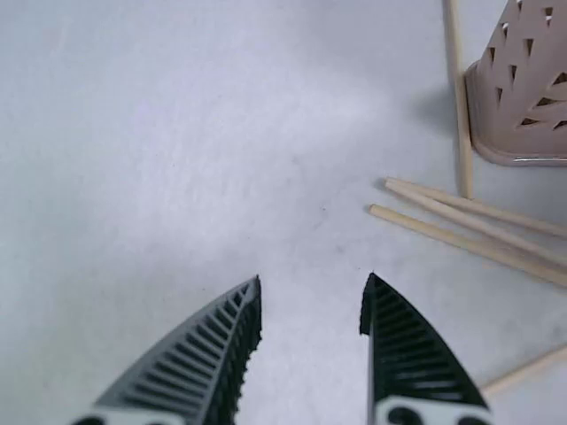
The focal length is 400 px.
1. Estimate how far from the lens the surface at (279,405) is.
Approx. 17.2 cm
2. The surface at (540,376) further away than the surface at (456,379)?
Yes
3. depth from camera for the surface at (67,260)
Approx. 19.2 cm
